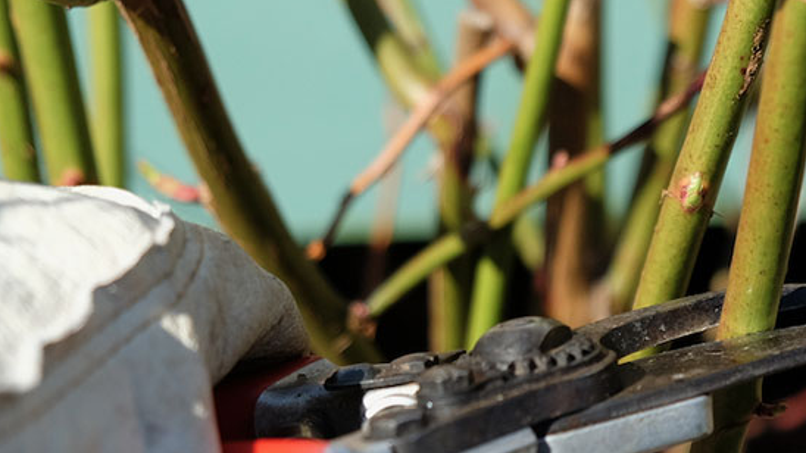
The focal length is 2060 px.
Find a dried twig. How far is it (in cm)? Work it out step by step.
Location: (411, 133)
Edges: (308, 253), (496, 38)
Apparent size = sqrt((496 - 308)^2 + (253 - 38)^2) = 286 px
True size ≈ 6.4 cm
Distance = focal length * true size / apparent size = 2060 * 6.4 / 286 = 46.1 cm
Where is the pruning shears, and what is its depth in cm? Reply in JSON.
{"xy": [486, 421], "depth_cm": 32.0}
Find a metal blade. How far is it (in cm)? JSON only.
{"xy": [727, 364], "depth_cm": 32.5}
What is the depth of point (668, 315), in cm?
35.9
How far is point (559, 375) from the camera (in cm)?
33.0
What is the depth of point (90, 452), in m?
0.29
